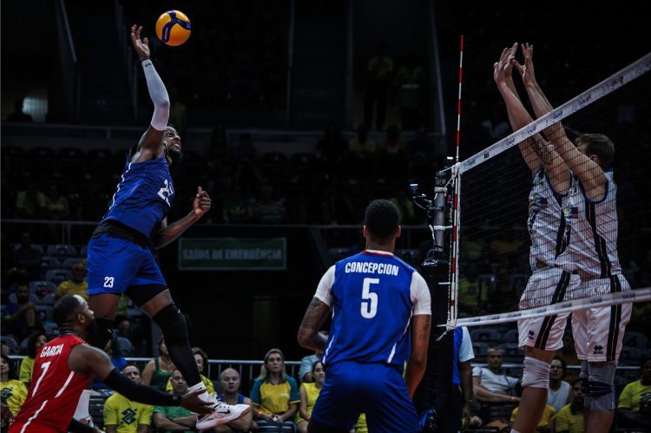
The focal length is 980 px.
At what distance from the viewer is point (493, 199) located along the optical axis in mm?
16656

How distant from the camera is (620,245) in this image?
1625 cm

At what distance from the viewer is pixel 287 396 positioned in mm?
13102

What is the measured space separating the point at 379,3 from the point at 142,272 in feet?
66.5

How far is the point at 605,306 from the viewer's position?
22.5 ft

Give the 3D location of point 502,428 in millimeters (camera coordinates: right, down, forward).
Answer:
(2252, 2701, 12461)

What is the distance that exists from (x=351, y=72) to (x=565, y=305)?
18887mm

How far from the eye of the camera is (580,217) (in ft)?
24.2

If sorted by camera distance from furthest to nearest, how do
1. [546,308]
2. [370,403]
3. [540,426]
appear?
[540,426]
[546,308]
[370,403]

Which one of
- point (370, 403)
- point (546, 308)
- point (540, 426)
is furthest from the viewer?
point (540, 426)

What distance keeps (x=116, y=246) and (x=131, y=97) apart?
56.4 feet

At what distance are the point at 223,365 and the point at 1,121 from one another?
29.9 ft

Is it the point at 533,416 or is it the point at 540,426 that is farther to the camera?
the point at 540,426

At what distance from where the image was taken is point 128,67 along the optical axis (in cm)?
2439

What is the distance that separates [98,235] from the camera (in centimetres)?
787

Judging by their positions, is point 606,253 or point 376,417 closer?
point 376,417

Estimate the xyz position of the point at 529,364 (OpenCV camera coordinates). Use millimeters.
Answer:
(1564, 1140, 7508)

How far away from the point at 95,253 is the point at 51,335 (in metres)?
7.25

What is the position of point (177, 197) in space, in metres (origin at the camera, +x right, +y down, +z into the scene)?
(-2.93, -0.38, 19.36)

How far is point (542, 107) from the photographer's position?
7766 millimetres

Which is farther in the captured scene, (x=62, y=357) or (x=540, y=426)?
(x=540, y=426)

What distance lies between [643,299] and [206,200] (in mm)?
3912

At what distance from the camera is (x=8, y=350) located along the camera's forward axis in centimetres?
1359
